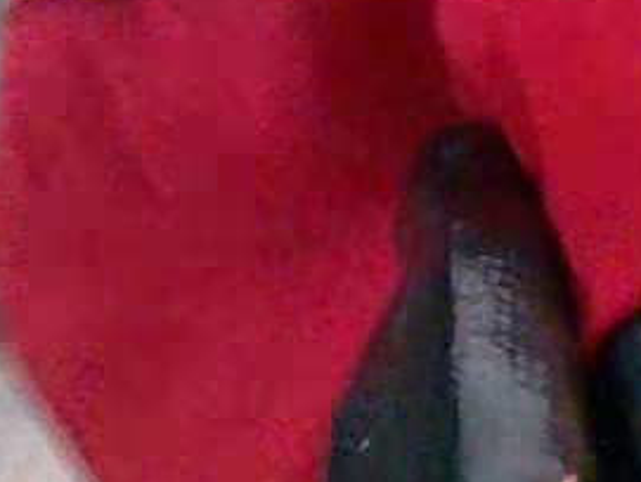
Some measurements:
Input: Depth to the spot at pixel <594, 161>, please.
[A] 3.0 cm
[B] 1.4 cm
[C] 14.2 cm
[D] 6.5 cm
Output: D
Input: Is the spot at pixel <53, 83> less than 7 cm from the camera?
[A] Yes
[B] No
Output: B
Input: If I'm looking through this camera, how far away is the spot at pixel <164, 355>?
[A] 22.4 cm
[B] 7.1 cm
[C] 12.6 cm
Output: C
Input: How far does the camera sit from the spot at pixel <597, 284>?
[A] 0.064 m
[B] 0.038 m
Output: A
